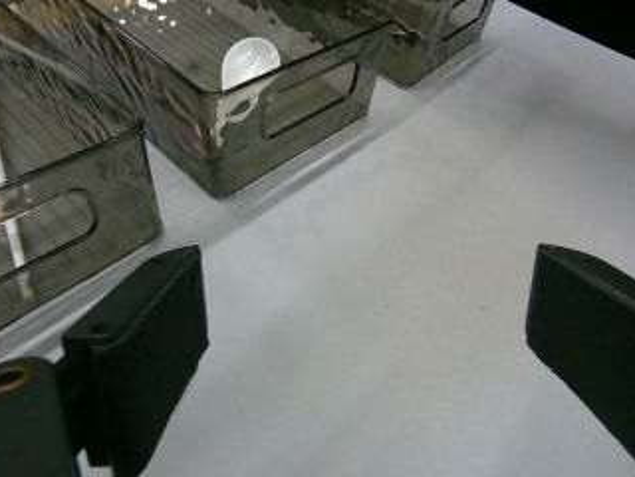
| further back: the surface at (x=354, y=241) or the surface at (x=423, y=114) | the surface at (x=423, y=114) |
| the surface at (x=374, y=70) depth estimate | 12.0 inches |
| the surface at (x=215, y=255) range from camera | 9.7 inches |
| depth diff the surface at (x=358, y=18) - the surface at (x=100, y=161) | 4.6 inches |
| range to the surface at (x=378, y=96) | 14.2 inches |
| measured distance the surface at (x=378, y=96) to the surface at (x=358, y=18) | 2.8 inches |
